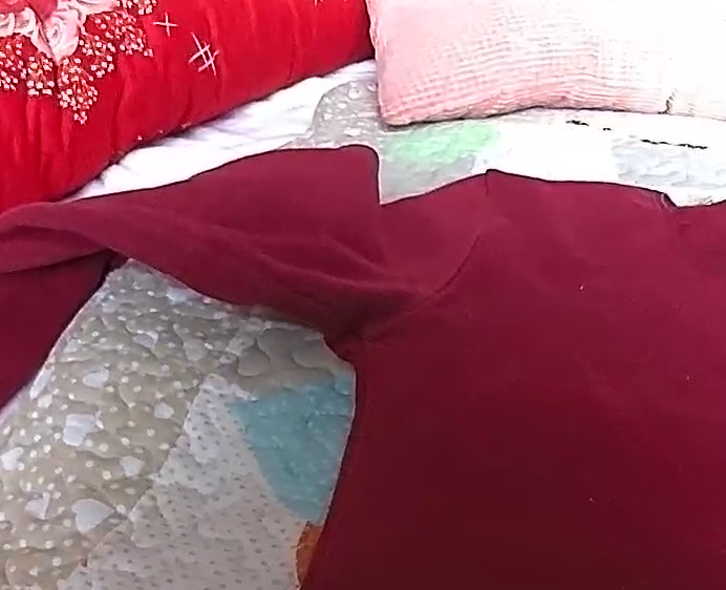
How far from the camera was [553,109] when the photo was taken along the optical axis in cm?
56.1

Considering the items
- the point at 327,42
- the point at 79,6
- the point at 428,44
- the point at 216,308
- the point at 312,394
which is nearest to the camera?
the point at 312,394

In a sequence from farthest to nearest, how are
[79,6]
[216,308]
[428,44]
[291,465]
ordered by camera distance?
[428,44], [79,6], [216,308], [291,465]

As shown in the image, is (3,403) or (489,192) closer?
(3,403)

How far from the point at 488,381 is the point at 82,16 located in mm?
416

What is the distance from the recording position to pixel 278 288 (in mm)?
265

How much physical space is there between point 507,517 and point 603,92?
0.464m

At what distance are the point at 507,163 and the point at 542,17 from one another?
158 millimetres

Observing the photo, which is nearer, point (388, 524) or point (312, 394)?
point (388, 524)

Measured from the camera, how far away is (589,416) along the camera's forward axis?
0.741ft

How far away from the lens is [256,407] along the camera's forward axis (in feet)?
0.852

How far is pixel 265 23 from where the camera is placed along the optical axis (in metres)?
0.582

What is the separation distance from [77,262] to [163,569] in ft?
0.625

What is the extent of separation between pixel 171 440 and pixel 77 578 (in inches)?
2.76

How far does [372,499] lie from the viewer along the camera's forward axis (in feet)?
0.656

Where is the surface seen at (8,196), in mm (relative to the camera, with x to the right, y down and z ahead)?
(-249, -82, 407)

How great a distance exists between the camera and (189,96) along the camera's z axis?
0.530m

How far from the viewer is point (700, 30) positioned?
1.711ft

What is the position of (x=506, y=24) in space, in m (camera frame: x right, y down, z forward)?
(0.108, -0.230, 0.500)

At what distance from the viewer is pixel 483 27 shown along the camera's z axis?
0.501 meters

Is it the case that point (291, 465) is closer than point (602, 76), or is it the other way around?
point (291, 465)

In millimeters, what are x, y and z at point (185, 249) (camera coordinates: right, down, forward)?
(-73, -21, 262)
